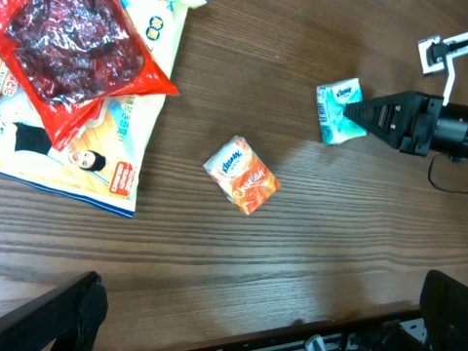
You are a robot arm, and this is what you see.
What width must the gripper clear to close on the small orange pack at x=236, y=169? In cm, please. About 5.1cm.
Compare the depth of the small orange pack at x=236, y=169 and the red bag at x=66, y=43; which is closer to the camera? The red bag.
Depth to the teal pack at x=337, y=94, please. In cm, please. About 37.7cm.
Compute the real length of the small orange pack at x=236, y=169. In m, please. About 0.074m.
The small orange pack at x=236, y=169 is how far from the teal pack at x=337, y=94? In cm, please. About 15.6cm.
